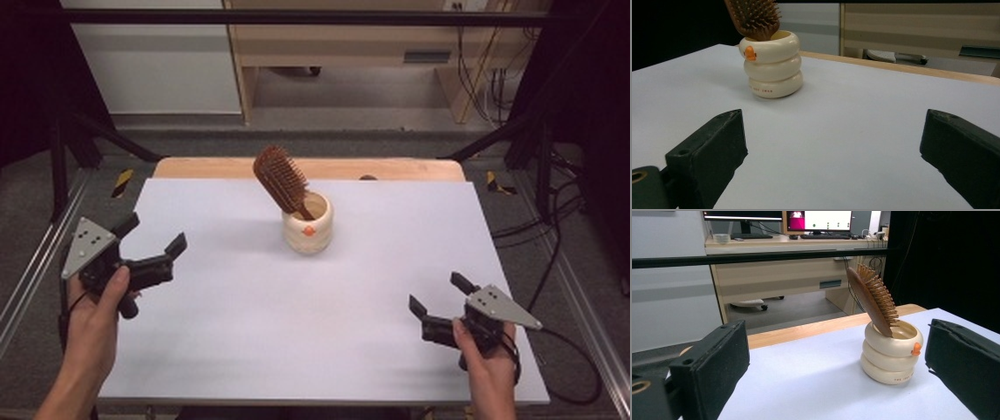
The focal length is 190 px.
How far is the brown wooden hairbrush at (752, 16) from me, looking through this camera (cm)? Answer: 31.2cm
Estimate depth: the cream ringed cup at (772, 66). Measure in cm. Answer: 30.8cm
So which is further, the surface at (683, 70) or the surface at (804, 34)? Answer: the surface at (804, 34)
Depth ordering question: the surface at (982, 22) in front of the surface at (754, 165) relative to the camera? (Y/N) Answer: N
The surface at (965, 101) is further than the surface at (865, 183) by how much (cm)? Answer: 11.1cm
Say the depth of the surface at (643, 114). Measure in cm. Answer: 32.1cm
